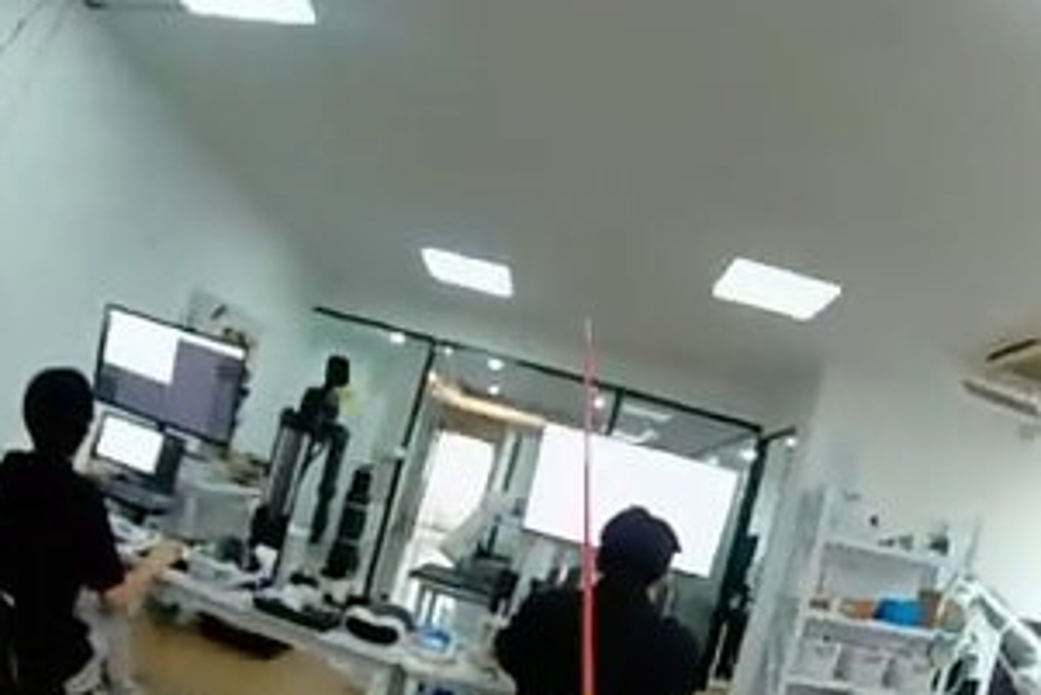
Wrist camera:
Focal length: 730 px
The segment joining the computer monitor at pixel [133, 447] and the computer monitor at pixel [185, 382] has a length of 0.332 m.
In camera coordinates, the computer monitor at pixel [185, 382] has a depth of 2.223 m.
